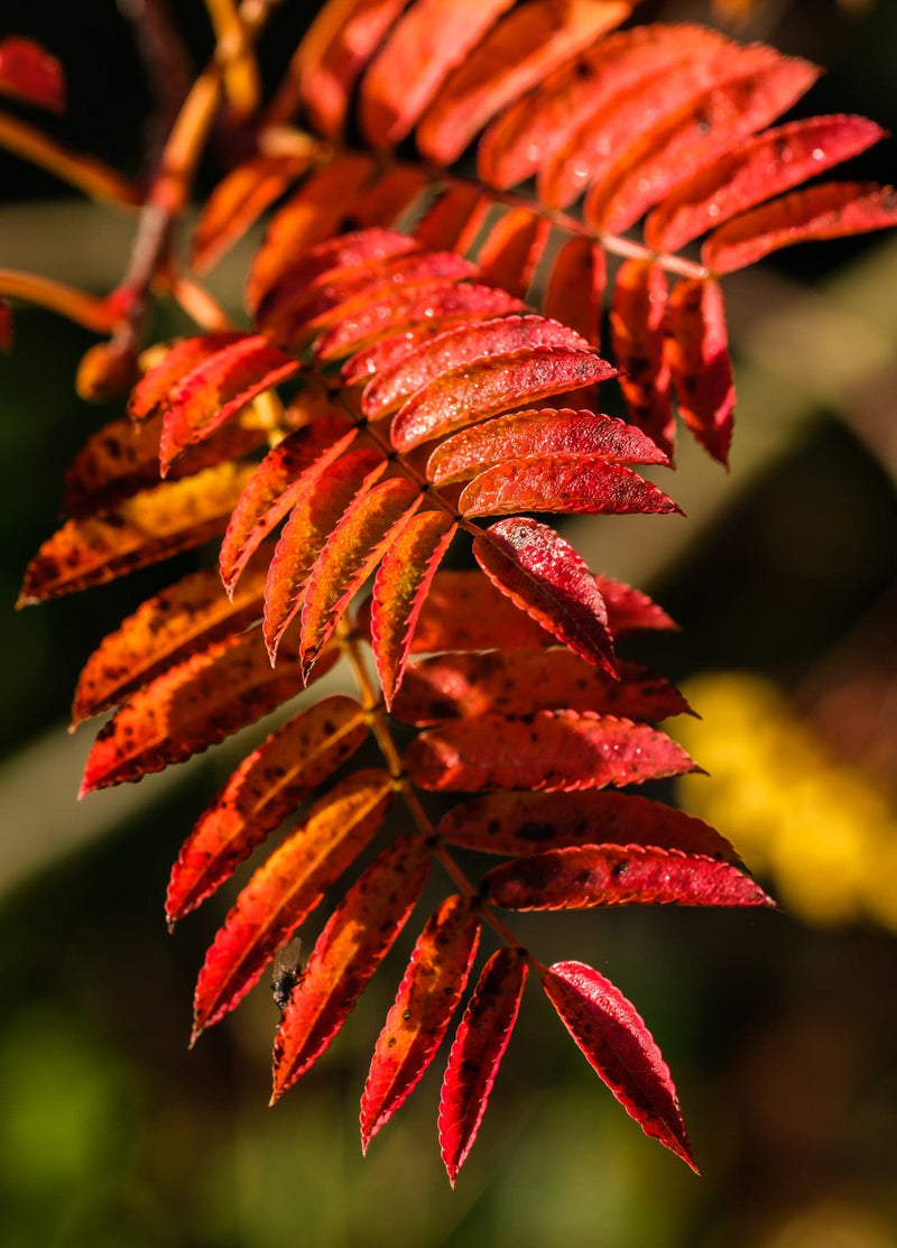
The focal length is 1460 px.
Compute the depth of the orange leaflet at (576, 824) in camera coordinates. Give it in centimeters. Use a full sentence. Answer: Relative to the camera, the orange leaflet at (576, 824) sits at a depth of 21.0 centimeters.
